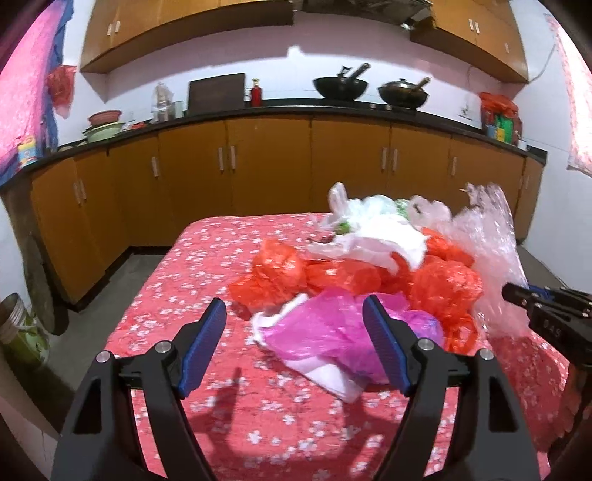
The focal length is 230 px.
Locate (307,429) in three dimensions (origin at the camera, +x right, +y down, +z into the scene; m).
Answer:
(0.008, 0.128, 0.115)

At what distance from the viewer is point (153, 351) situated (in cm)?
6.4

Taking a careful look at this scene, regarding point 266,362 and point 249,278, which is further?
point 249,278

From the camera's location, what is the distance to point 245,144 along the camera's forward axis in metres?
0.940

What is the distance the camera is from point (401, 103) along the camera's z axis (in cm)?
103.6

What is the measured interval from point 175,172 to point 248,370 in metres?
1.088

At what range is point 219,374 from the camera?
0.153 metres

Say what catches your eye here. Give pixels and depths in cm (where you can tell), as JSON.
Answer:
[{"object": "red flowered tablecloth", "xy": [207, 266], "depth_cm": 28.8}, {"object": "pink-purple bag", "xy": [333, 329], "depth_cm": 14.9}, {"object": "white bag", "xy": [381, 240]}, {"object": "metal can", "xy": [14, 322]}]

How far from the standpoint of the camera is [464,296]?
0.144 metres

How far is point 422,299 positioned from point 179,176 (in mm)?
1133

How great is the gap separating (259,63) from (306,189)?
39.65 inches

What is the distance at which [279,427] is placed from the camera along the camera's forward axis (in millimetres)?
117

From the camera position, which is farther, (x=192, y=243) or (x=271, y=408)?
(x=192, y=243)

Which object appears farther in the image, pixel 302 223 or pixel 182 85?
pixel 182 85

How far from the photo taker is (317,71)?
1215 mm

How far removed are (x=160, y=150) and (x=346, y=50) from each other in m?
1.358

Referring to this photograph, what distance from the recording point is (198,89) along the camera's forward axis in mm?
1202

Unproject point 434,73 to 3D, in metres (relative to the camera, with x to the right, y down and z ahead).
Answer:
(1.071, -1.289, 1.150)
